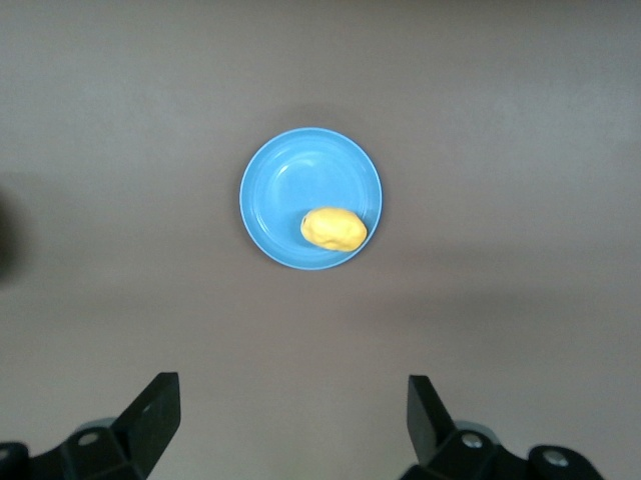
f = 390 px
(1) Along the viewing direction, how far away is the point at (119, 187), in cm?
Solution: about 55.3 centimeters
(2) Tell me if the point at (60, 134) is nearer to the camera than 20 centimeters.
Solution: nope
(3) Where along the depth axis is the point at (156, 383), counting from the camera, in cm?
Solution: about 13.6 centimeters
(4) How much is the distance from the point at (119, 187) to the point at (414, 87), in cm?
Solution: about 44.1 centimeters
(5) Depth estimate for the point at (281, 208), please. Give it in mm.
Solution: about 557 millimeters
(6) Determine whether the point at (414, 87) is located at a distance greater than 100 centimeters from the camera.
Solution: nope
